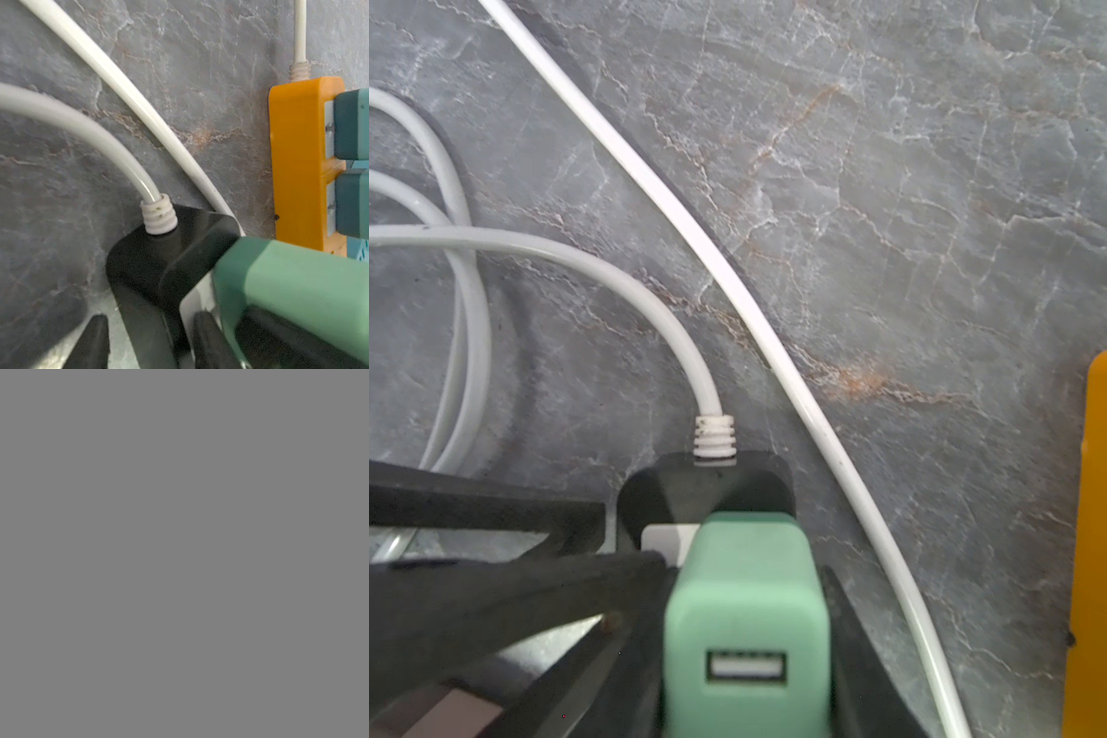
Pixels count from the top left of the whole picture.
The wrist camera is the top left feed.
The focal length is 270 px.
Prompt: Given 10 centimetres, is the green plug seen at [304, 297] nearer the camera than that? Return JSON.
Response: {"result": true}

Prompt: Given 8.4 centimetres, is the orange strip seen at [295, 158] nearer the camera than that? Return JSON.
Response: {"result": false}

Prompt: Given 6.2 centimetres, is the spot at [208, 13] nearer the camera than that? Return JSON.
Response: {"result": false}

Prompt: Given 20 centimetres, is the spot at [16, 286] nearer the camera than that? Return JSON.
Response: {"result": true}

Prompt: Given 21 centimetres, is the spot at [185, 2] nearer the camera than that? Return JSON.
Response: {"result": true}

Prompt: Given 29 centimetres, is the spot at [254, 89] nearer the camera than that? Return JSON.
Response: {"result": true}

